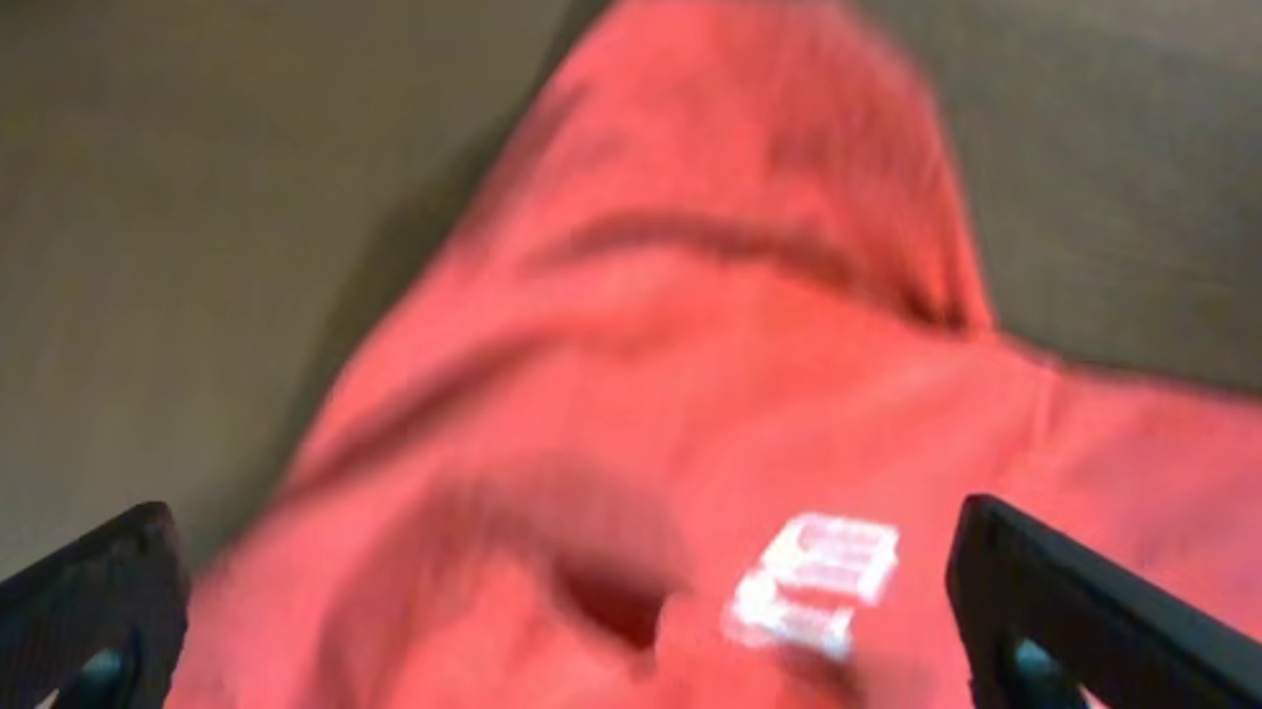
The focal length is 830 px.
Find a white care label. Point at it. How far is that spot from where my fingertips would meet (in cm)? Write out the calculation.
Where the fingertips would meet: at (566, 544), depth: about 9.5 cm
White care label: at (822, 569), depth: about 27.7 cm
Forward = object depth - fingertip depth = 27.7 - 9.5 = 18.2 cm
Right of the fingertips: about 8.4 cm
Down from the fingertips: about 7.3 cm
Straight-line distance = sqrt(forward^2 + right^2 + down^2) = sqrt(18.2^2 + 8.4^2 + 7.3^2) = 21.3 cm
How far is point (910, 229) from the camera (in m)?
0.305
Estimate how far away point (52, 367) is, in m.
0.242
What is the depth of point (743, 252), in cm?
29.1
